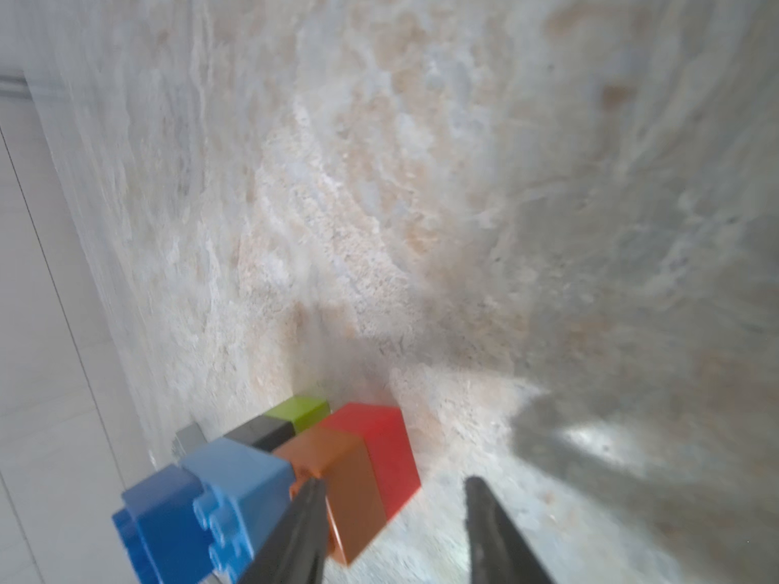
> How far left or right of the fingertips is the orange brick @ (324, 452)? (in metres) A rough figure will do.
left by 0.02 m
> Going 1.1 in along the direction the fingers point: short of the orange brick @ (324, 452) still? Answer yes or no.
no
